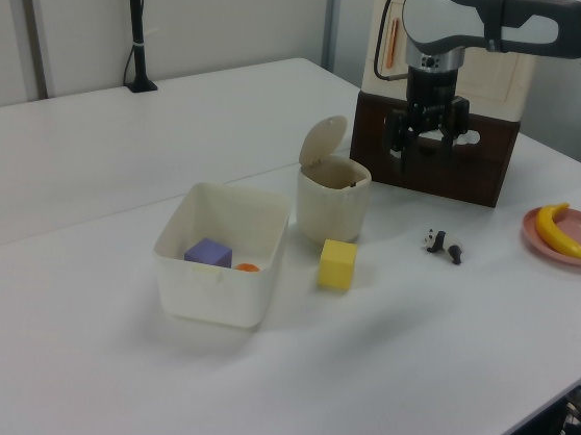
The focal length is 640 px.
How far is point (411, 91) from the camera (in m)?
0.959
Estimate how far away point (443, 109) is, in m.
0.991
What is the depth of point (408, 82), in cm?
96.4
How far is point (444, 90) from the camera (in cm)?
94.1
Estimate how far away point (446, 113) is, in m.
0.998
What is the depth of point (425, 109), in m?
0.975
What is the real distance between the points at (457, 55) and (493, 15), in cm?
20.3
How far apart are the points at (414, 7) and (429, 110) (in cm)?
23.1
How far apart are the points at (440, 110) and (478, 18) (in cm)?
27.4
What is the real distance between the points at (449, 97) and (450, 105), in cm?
4.4
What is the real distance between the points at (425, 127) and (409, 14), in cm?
24.1
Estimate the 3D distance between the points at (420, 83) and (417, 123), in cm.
6.6
